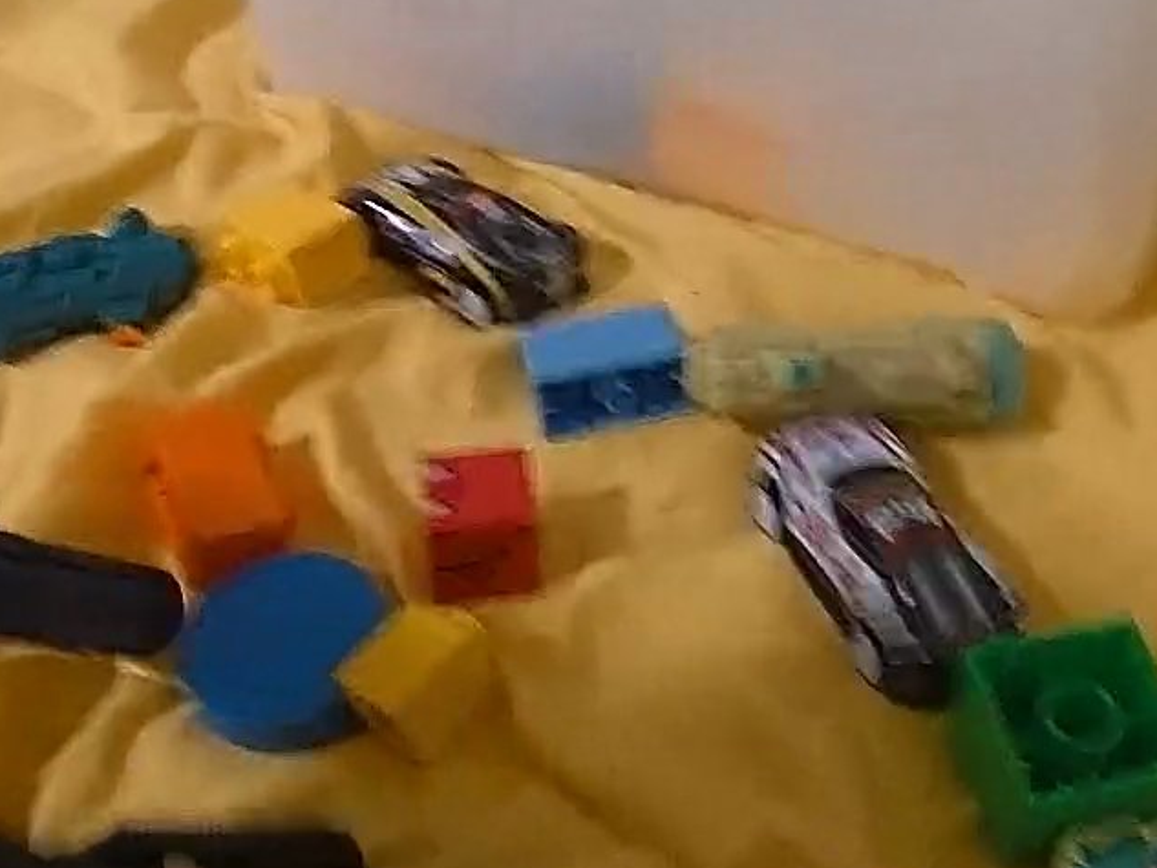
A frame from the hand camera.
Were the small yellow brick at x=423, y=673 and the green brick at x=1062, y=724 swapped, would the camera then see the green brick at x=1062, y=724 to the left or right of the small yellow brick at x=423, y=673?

left

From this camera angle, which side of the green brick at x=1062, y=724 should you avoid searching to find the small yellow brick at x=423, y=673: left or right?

right

